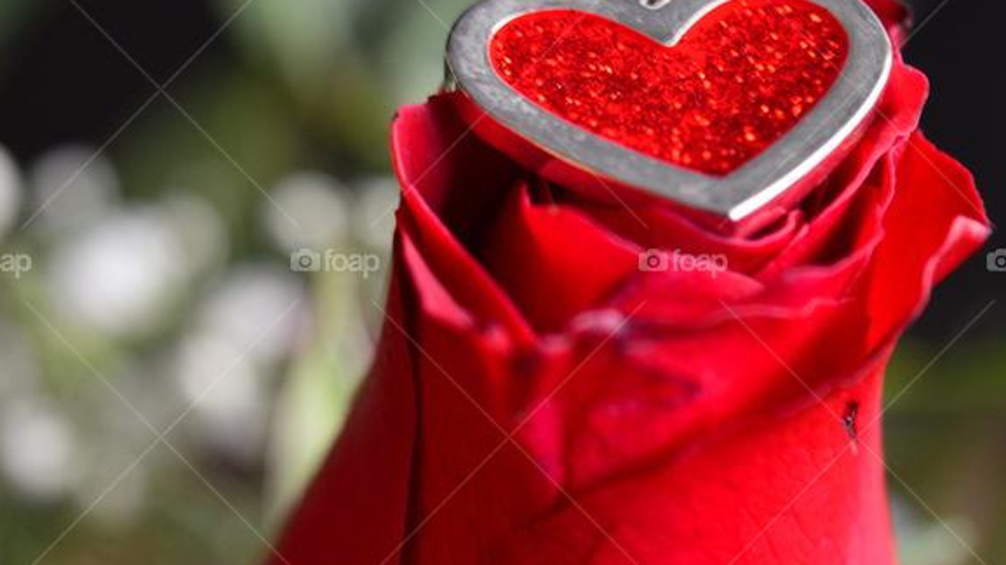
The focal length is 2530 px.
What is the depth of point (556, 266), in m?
0.124
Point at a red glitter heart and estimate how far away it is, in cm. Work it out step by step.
Position in the image: (683, 77)
Opposite edges: (502, 73), (839, 70)
Span in pixels = √((839 − 502)² + (73 − 70)²) = 337 px
Real span ≈ 1.8 cm
Distance = focal length × real span ÷ span in pixels = 2530 × 1.8 ÷ 337 = 13.5 cm
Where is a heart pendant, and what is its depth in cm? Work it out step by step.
Position in the image: (676, 80)
Opposite edges: (449, 73), (885, 84)
Span in pixels = √((885 − 449)² + (84 − 73)²) = 436 px
Real span ≈ 2.3 cm
Distance = focal length × real span ÷ span in pixels = 2530 × 2.3 ÷ 436 = 13.3 cm
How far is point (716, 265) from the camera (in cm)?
12.1
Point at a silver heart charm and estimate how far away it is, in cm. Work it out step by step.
Position in the image: (669, 28)
Opposite edges: (446, 63), (878, 94)
Span in pixels = √((878 − 446)² + (94 − 63)²) = 433 px
Real span ≈ 2.2 cm
Distance = focal length × real span ÷ span in pixels = 2530 × 2.2 ÷ 433 = 12.9 cm
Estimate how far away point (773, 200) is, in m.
0.124
